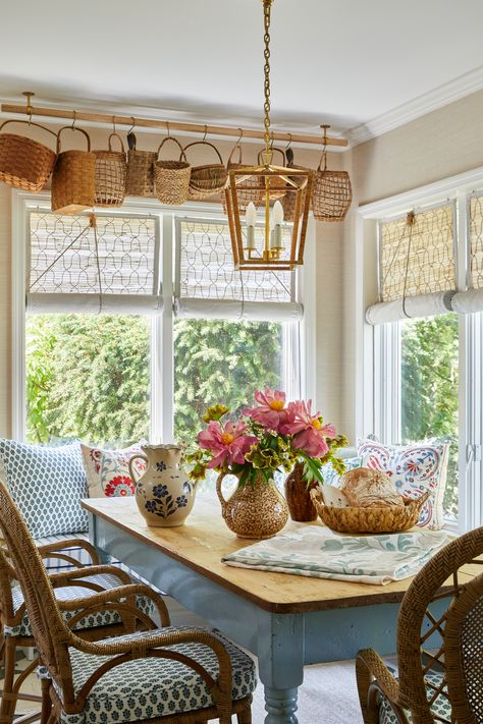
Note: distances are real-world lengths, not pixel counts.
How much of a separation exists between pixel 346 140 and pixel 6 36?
7.31 ft

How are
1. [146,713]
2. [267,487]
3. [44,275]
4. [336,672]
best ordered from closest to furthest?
[146,713] → [267,487] → [336,672] → [44,275]

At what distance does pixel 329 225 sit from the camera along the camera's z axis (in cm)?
551

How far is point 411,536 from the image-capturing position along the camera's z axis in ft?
7.65

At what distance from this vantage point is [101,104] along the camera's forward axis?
15.6 ft

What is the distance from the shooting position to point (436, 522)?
431 cm

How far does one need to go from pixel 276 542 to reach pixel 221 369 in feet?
9.82

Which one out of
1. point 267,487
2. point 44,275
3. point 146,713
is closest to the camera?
point 146,713

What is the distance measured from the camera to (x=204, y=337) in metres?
5.30

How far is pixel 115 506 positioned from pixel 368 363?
240cm

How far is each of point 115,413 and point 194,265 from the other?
38.1 inches

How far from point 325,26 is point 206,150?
1564 mm

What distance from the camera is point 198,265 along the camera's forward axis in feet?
17.2

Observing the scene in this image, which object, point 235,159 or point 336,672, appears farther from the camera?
point 235,159

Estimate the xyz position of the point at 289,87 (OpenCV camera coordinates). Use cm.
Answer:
(24, -137, 451)

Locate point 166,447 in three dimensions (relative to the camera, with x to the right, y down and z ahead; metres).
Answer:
(-0.23, 0.27, 2.83)

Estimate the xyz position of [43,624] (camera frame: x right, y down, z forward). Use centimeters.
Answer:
(-47, 62, 215)

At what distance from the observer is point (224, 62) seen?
4160 millimetres

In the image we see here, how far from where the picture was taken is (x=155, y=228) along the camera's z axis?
5145 millimetres

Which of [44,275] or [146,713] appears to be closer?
[146,713]

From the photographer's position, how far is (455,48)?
3.96m

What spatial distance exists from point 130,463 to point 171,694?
96cm

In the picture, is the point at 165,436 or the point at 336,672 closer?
the point at 336,672
